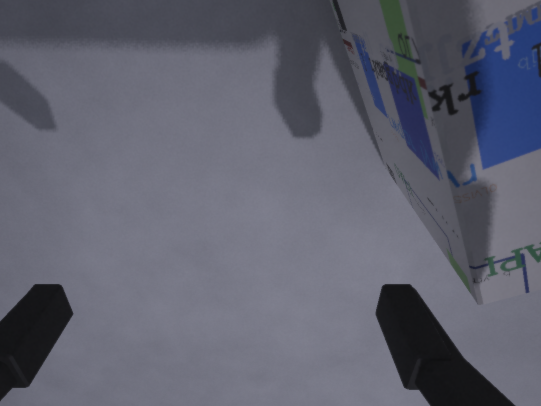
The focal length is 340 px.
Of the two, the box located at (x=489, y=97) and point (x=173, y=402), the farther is point (x=173, y=402).
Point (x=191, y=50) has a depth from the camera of 11.6 centimetres.
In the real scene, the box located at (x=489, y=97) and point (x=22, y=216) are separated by 18.1 centimetres, point to point.
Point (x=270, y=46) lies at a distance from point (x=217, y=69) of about 2.0 centimetres.
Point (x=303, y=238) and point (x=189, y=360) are 11.5 centimetres apart.
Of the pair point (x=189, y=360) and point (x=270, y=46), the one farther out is point (x=189, y=360).
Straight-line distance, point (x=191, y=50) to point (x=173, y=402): 22.7 centimetres.
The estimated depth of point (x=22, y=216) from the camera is 15.2 centimetres.
